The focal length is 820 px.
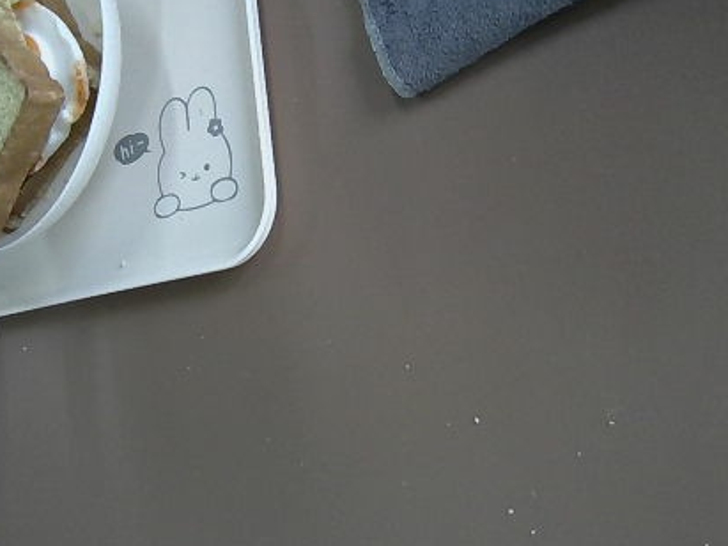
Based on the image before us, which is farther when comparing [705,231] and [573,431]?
[573,431]

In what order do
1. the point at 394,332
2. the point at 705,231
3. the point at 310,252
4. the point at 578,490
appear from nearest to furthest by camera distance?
the point at 705,231
the point at 578,490
the point at 394,332
the point at 310,252

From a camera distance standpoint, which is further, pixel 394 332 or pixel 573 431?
pixel 394 332

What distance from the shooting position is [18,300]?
50.2 centimetres

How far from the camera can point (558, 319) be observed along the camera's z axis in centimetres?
31.8

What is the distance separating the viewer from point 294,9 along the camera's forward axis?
1.285 feet

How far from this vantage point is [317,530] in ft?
1.239

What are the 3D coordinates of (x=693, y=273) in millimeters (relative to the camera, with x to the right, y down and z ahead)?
(116, 0, 291)

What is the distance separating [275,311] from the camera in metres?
0.394

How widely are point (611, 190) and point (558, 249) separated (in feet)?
0.098

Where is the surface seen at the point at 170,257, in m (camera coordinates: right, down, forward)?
(-0.102, -0.008, 0.431)

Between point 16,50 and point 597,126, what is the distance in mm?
281

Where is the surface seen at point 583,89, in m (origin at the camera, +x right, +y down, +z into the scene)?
(0.084, -0.071, 0.314)

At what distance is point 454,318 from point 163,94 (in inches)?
8.24

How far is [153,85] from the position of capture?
0.443 m

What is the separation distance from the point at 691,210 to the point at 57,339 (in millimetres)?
360

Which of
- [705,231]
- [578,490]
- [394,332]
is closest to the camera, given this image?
[705,231]

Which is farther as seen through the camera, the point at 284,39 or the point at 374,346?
the point at 284,39

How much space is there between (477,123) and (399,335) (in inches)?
3.80

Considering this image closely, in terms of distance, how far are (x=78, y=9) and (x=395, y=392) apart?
26.7 centimetres

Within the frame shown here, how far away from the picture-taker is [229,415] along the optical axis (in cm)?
40.9

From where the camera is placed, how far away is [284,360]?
1.282ft

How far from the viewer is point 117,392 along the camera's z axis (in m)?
0.454
